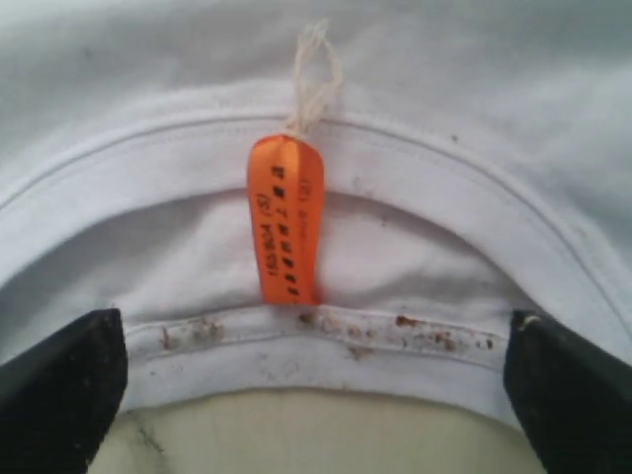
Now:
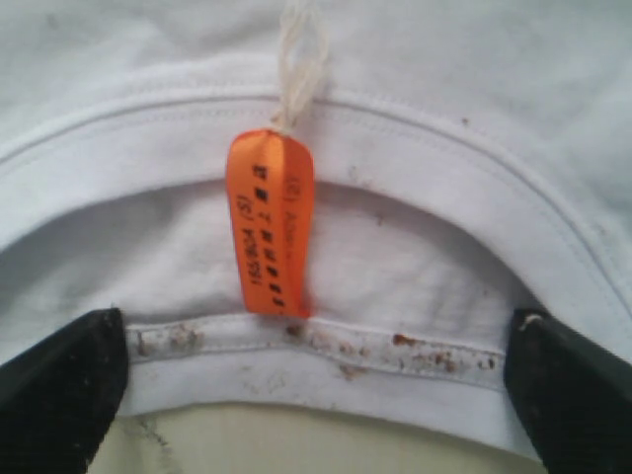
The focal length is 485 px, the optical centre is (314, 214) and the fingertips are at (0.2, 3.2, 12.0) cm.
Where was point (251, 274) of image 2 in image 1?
[268, 265]
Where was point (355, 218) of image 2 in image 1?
[360, 221]
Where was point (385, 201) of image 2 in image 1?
[385, 208]
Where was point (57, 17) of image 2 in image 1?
[91, 50]
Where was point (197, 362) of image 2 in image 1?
[219, 353]
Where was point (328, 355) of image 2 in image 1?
[338, 339]
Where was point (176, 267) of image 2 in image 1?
[198, 267]
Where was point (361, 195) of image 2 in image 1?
[364, 202]
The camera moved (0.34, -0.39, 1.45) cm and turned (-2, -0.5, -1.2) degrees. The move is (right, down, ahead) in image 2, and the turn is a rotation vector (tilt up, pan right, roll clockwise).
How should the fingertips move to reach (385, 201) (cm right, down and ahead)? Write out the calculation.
Same point in image 1: (385, 208)
Lens distortion: small
Corrected for the turn = (385, 208) rotated by (2, 0.5, 1.2) degrees = (390, 193)
Parallax in y = 193 - 201 = -8 px, too small to triangulate
Estimated depth: about 11.0 cm
Right of the camera = (x - centre x) * depth / focal length = (385 - 314) * 11.0 / 485 = 1.6 cm
Down from the camera = (y - centre y) * depth / focal length = (201 - 214) * 11.0 / 485 = -0.3 cm
From the fingertips = (right, down, depth) - fingertips = (1.6, -0.3, 11.0) - (0.2, 3.2, 12.0) = (1.4, -3.5, -1.0) cm
Between the fingers? no
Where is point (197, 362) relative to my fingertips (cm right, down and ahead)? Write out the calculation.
Same point in image 1: (219, 353)
Lens distortion: small
Corrected for the turn = (219, 353) rotated by (2, 0.5, 1.2) degrees = (222, 333)
Parallax in y = 333 - 362 = -29 px
Pixels from centre = 333 - 214 = 119 px
Depth = (focal length * move down - pixels from centre * move ahead) / parallax = (485 * (-0.39) - 119 * 1.45) / (-29) = (-189.15 - 172.55) / (-29) = -361.7 / (-29) = 12.5 cm
Right of the camera = (x - centre x) * depth / focal length = (197 - 314) * 12.5 / 485 = -3.0 cm
Down from the camera = (y - centre y) * depth / focal length = (362 - 214) * 12.5 / 485 = 3.8 cm
From the fingertips = (right, down, depth) - fingertips = (-3.0, 3.8, 12.5) - (0.2, 3.2, 12.0) = (-3.2, 0.6, 0.5) cm
Between the fingers? maybe
